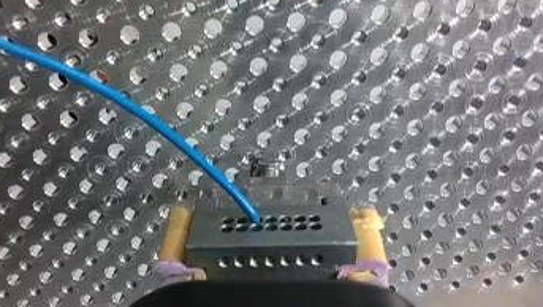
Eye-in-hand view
What depth does the camera see the surface at (x=478, y=295) at, in cm?
=> 30.2
Depth estimate for the surface at (x=445, y=279), please. Measure in cm.
=> 29.6
At what distance from the camera does the surface at (x=336, y=97) appear, in cm?
=> 24.4
Give me the direct distance from the surface at (x=539, y=154) to the surface at (x=478, y=295). Measure in cm.
=> 9.9
So how far away from us is the surface at (x=81, y=263) in this picture, in cm?
=> 28.4
Tell me the distance between the surface at (x=306, y=176) and the surface at (x=336, y=97). Measure in cm.
=> 4.8
Depth reading at the surface at (x=306, y=176), in cm?
=> 26.4
How far off is the surface at (x=469, y=79) from whoever took this picture, in cm?
=> 24.2
